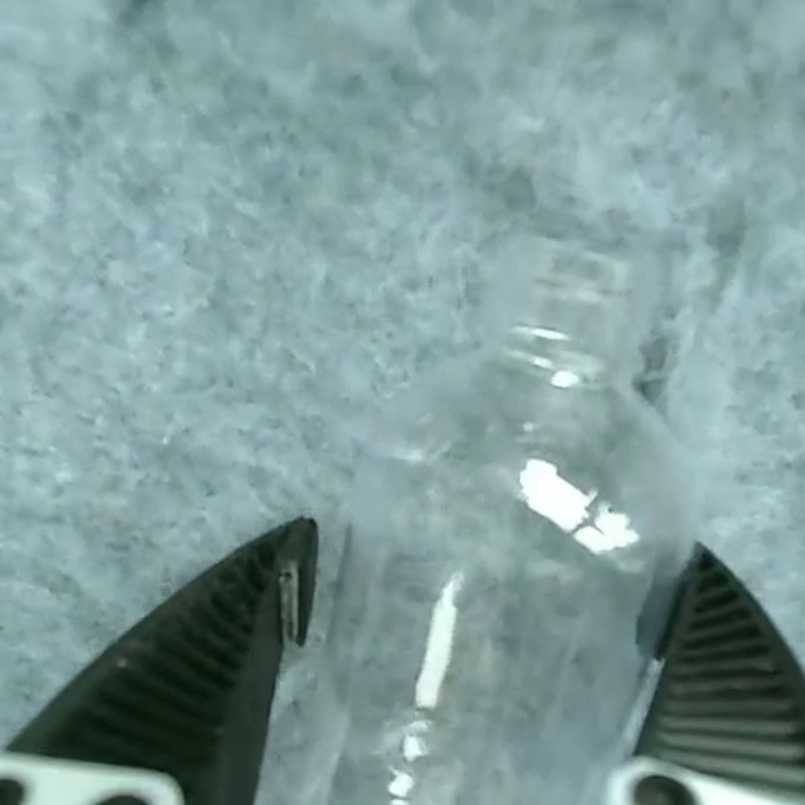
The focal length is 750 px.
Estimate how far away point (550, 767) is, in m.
0.127
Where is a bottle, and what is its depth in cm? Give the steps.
Pixel: (520, 544)
Edge pixels: (356, 508), (681, 569)
Apparent size = sqrt((681 - 356)^2 + (569 - 508)^2) = 331 px
Physical size: about 5.0 cm
Depth = focal length * physical size / apparent size = 750 * 5.0 / 331 = 11.3 cm
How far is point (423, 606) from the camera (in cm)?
11.8
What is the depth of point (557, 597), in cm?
11.7
